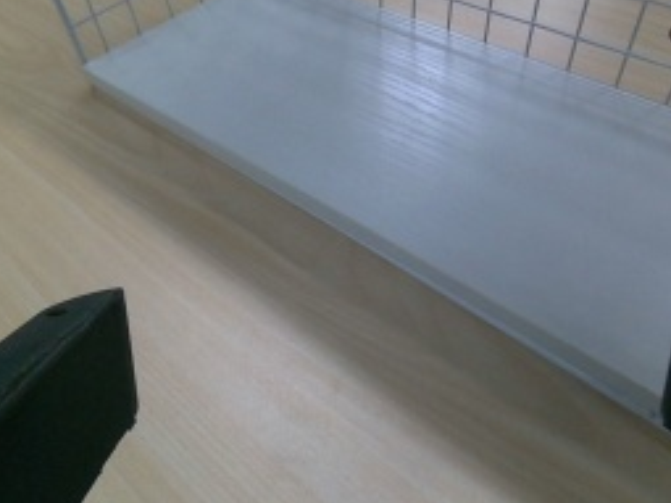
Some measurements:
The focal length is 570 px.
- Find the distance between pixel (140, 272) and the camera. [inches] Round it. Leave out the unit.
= 10
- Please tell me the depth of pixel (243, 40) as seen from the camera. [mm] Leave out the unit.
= 347
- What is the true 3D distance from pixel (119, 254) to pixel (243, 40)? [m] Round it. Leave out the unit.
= 0.16
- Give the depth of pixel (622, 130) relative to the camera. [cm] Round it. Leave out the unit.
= 27
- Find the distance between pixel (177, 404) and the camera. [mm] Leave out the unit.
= 208
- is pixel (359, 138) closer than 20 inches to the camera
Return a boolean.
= true
